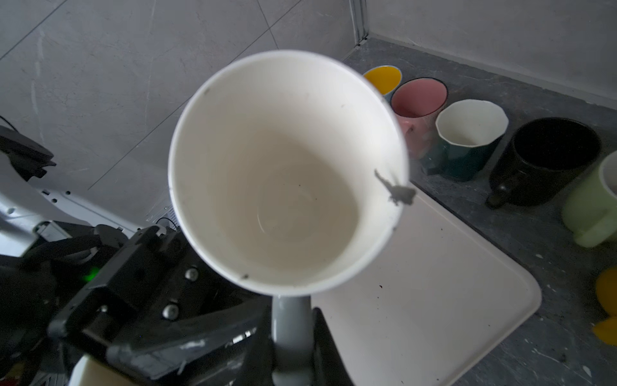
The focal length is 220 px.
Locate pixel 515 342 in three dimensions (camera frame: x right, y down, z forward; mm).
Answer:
(286, 180, 279)

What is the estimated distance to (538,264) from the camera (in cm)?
30.3

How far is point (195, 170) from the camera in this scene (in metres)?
0.08

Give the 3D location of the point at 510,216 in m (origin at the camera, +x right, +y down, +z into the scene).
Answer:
(0.339, 0.035, 0.339)

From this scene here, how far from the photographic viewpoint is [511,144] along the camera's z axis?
0.975ft

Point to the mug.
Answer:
(283, 167)

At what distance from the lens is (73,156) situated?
21.23 inches

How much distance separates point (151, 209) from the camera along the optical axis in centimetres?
72.5

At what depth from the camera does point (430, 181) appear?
16.21 inches

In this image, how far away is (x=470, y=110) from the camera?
336 mm

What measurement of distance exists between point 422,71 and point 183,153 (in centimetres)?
64.5

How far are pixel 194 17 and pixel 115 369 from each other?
24.71 inches

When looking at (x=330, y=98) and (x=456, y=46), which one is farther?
(x=456, y=46)

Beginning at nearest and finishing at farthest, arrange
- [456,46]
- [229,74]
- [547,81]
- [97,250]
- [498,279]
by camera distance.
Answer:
[229,74]
[97,250]
[498,279]
[547,81]
[456,46]

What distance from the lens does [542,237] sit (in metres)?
0.31

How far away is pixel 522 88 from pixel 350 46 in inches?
20.13

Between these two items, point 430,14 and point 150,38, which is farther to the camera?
point 430,14

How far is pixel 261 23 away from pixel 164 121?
0.36 m
